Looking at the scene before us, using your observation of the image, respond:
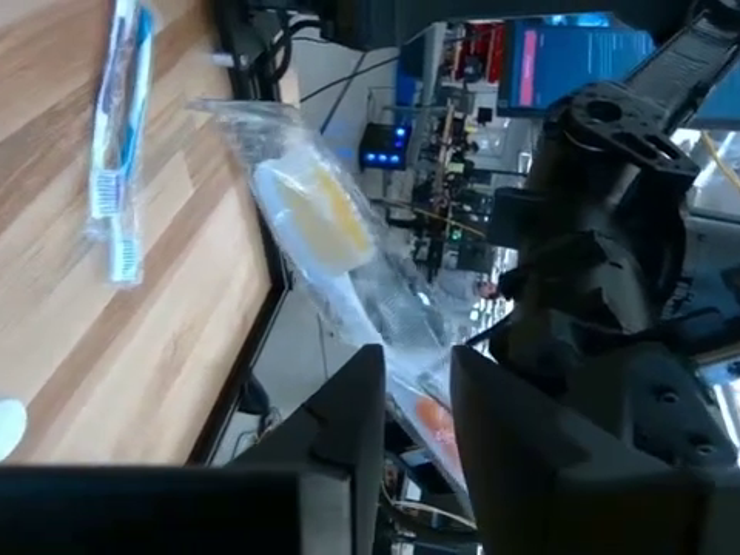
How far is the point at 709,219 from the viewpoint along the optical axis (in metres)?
0.240

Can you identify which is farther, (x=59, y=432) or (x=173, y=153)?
(x=173, y=153)

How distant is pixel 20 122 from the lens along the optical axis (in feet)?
0.848

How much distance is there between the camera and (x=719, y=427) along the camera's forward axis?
150 mm

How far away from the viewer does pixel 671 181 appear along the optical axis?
0.245 m

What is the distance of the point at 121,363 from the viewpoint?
1.222ft

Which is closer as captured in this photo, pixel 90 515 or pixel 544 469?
pixel 90 515

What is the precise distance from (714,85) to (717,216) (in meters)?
0.132

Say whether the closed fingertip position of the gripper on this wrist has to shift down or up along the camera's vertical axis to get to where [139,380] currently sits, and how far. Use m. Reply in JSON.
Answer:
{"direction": "down", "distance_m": 0.063}

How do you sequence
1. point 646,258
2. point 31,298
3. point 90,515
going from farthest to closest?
point 31,298, point 646,258, point 90,515

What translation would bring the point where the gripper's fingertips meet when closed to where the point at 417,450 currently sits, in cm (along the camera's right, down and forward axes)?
(1.0, 5.7, 11.0)

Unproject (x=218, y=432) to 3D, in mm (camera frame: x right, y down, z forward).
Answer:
(-160, 163, 527)

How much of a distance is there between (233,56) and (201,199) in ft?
0.427

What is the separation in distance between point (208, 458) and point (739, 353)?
484 mm

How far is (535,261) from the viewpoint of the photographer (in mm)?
224

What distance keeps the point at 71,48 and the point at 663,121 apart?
1.119 ft

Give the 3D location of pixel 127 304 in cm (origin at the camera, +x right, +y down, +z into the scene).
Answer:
(-18.0, 2.0, 37.1)

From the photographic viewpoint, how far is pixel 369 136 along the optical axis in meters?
5.190

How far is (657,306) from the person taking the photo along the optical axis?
22.8 cm

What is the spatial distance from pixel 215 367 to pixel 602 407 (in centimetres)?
45.6

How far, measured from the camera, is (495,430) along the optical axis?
0.077 metres

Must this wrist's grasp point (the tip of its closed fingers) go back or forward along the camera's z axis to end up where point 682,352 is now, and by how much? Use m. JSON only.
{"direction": "forward", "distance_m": 0.048}

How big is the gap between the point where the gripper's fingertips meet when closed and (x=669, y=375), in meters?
0.087

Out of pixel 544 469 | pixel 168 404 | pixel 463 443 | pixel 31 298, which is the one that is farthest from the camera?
pixel 168 404

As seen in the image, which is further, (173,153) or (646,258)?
(173,153)

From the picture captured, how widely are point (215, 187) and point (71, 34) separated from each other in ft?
0.662

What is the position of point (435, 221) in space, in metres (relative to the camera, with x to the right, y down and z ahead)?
(0.684, -0.587, 5.227)
